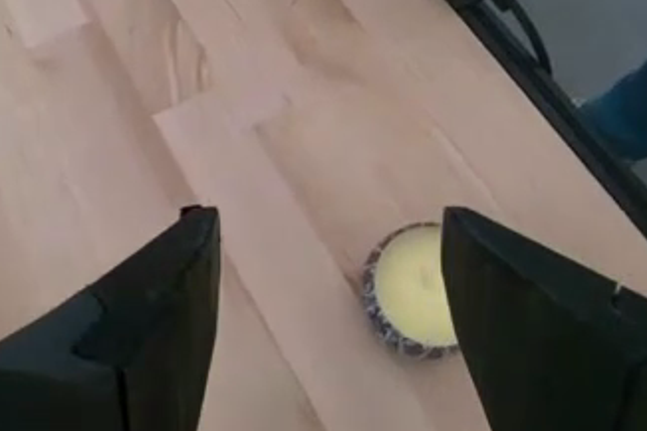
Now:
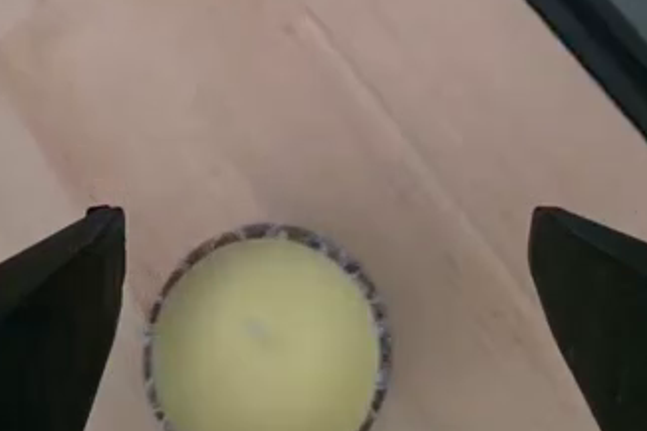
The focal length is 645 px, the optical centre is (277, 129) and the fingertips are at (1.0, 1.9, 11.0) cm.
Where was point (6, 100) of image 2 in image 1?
[267, 155]
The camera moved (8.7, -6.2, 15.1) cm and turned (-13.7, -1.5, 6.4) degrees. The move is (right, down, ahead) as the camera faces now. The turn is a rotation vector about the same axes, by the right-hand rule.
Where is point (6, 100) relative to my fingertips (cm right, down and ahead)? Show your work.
Match in image 1: (267, 155)
Lens distortion: small
Corrected for the turn = (267, 155) rotated by (13.7, 1.5, -6.4) degrees = (278, -1)
Shift in x = 278 - 6 = 272 px
Pixels from centre = 278 - 277 = 1 px
Depth = (focal length * move right - pixels from centre * move ahead) / shift = (645 * 8.7 - 1 * 15.1) / 272 = (5611.5 - 15.1) / 272 = 5596.4 / 272 = 20.6 cm
Right of the camera = (x - centre x) * depth / focal length = (6 - 277) * 20.6 / 645 = -8.7 cm
Down from the camera = (y - centre y) * depth / focal length = (100 - 129) * 20.6 / 645 = -0.9 cm
From the fingertips = (right, down, depth) - fingertips = (-8.7, -0.9, 20.6) - (1.0, 1.9, 11.0) = (-9.7, -2.8, 9.6) cm
Between the fingers? no
